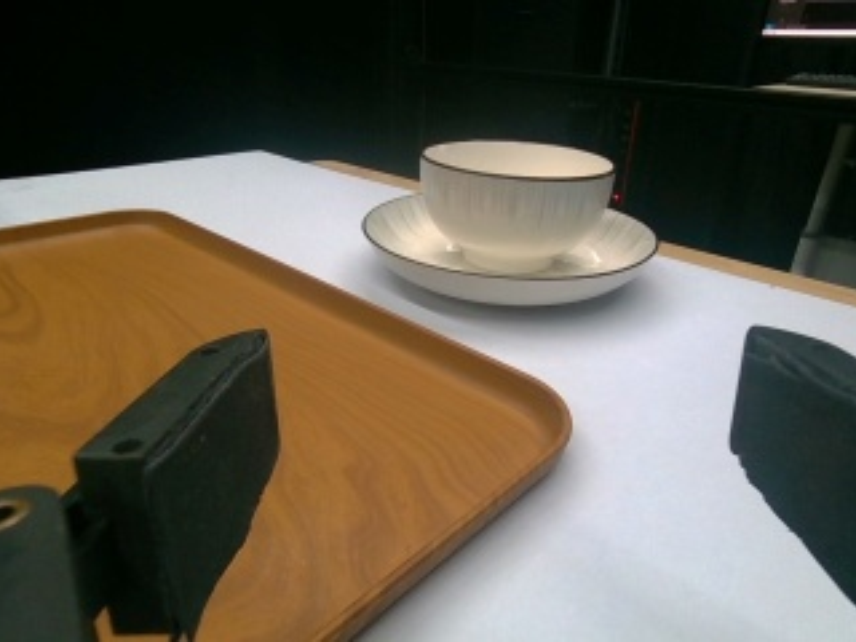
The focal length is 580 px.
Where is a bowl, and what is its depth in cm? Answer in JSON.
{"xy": [514, 193], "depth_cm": 29.9}
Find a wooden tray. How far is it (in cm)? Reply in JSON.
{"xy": [46, 314], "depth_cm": 28.7}
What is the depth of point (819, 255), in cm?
151.9
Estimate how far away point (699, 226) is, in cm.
162.6
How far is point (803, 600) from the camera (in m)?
0.161
